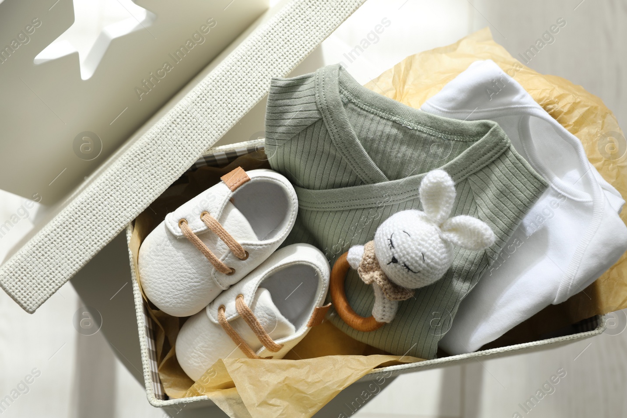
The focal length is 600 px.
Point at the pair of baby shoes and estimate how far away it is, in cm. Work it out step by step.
Position in the image: (234, 271)
Opposite edges: (230, 357), (241, 170)
Apparent span = √((241 − 230)² + (357 − 170)²) = 187 px
Actual span ≈ 12.2 cm
Depth = focal length × actual span / apparent span = 600 × 12.2 / 187 = 39.1 cm
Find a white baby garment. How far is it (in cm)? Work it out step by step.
Position in the image: (549, 226)
Opposite edges: (513, 79), (541, 308)
Apparent span = √((541 − 513)² + (308 − 79)²) = 231 px
Actual span ≈ 15.3 cm
Depth = focal length × actual span / apparent span = 600 × 15.3 / 231 = 39.7 cm
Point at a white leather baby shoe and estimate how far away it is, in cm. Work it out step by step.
Position in the image: (215, 240)
Opposite edges: (145, 295), (288, 181)
Apparent span = √((288 − 145)² + (295 − 181)²) = 183 px
Actual span ≈ 11.7 cm
Depth = focal length × actual span / apparent span = 600 × 11.7 / 183 = 38.4 cm
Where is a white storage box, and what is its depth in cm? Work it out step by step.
Position in the image: (375, 374)
Opposite edges: (134, 297), (599, 332)
Apparent span = √((599 − 134)² + (332 − 297)²) = 466 px
Actual span ≈ 29.6 cm
Depth = focal length × actual span / apparent span = 600 × 29.6 / 466 = 38.1 cm
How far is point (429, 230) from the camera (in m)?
0.35
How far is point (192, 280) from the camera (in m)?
0.39
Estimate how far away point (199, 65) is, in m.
0.45
